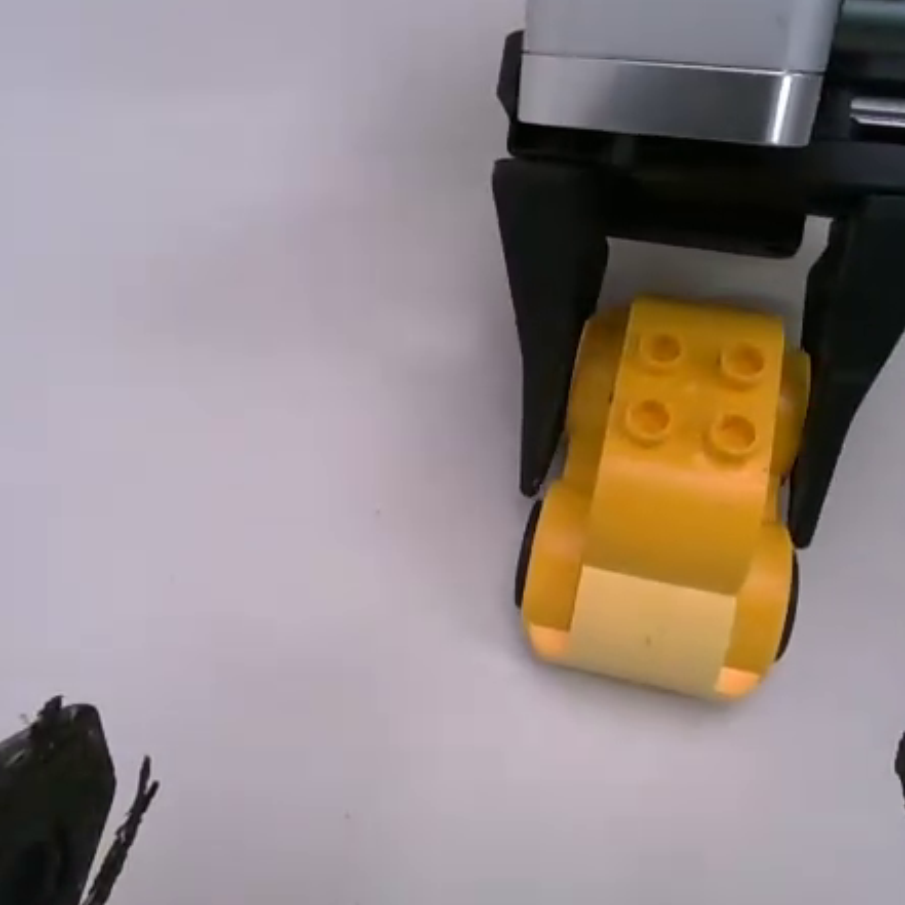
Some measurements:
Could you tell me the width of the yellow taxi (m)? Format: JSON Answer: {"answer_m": 0.050}
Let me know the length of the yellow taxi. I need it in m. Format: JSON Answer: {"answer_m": 0.085}
